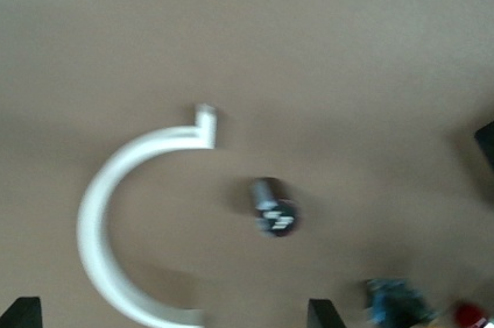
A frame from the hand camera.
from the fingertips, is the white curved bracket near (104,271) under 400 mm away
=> yep
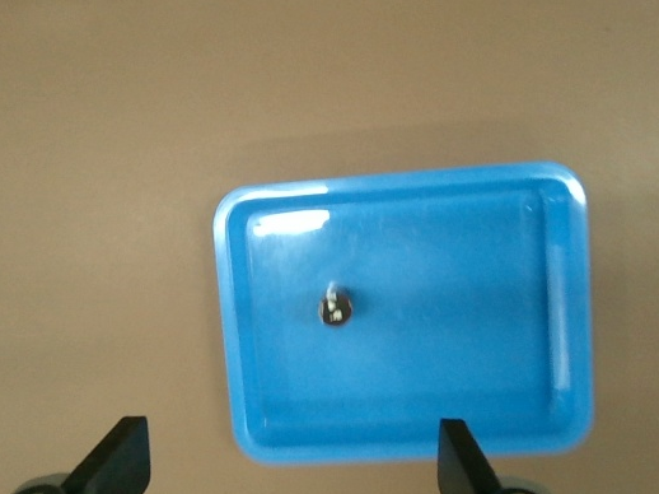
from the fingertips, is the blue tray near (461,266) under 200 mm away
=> nope
